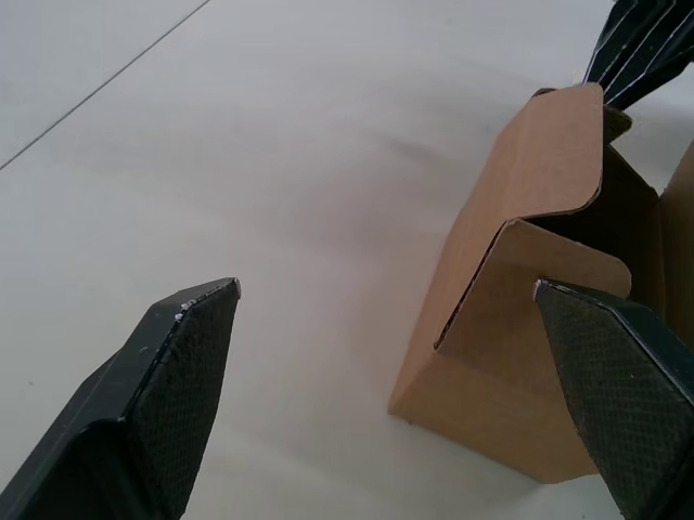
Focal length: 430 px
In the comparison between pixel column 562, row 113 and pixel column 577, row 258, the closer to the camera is pixel column 577, row 258.
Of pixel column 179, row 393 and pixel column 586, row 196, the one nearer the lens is pixel column 179, row 393.
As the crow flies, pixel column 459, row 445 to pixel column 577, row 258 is 9.6 cm.
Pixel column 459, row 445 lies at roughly 16.0 cm from the camera.
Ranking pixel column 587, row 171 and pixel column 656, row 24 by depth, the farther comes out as pixel column 656, row 24.
